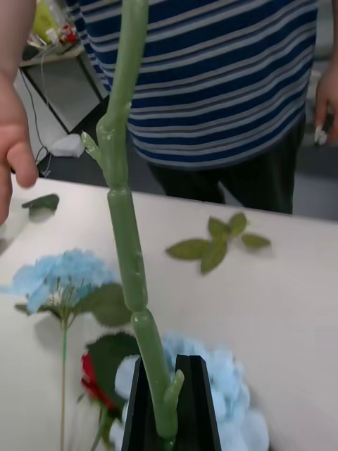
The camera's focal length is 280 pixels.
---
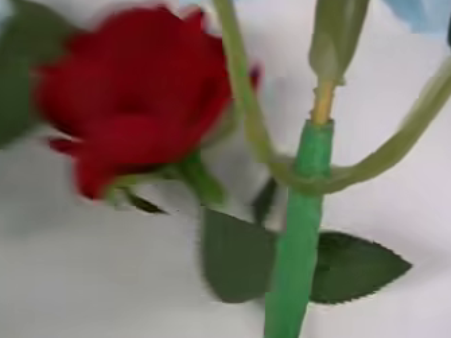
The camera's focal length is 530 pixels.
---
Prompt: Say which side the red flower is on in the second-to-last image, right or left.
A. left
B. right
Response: A

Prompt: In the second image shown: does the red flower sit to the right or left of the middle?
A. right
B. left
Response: B

